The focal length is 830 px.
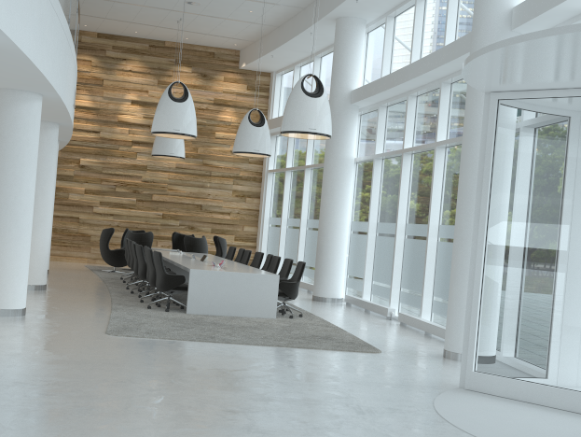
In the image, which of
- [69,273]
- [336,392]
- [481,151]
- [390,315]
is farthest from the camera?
[69,273]

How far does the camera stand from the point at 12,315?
11.2 metres

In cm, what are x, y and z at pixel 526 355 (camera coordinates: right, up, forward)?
(236, -137, 837)

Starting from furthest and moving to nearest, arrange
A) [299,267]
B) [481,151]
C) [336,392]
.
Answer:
[299,267]
[481,151]
[336,392]

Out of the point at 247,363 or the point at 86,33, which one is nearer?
the point at 247,363

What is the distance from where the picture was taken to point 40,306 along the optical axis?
12.6 metres

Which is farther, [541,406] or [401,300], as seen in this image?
[401,300]

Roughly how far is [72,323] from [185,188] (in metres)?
13.7

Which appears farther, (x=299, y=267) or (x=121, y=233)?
(x=121, y=233)

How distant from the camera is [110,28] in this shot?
2325 cm

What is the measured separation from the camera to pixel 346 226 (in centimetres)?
1801

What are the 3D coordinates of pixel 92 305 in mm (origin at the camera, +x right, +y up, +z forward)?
(-3227, -1423, 13347)

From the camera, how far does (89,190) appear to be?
78.3 feet

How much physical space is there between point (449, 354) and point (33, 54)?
6.35 metres

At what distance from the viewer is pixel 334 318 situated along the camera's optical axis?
14.6 m

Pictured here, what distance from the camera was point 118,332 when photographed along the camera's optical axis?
10.5 m

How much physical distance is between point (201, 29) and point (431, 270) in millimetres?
11338

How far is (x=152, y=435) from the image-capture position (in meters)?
5.77

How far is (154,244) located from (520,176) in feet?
56.1

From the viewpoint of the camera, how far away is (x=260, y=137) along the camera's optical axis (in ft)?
60.1

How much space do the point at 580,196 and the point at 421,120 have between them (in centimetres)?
749

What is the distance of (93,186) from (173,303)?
10286 mm

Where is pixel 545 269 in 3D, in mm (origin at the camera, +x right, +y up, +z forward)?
(2524, -507, 8314)
